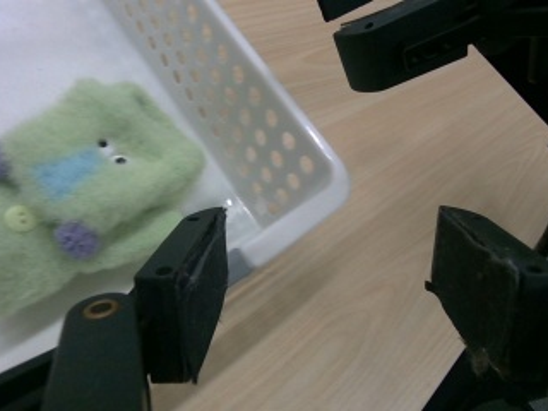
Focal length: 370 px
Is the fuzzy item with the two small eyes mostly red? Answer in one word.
No
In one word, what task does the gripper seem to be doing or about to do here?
Picking
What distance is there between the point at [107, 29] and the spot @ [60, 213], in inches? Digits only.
6.7
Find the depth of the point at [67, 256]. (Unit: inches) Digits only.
6.3
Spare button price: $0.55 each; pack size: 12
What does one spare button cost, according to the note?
$0.55
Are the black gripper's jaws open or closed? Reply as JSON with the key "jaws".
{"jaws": "open"}
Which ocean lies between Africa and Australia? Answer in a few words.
The Indian Ocean
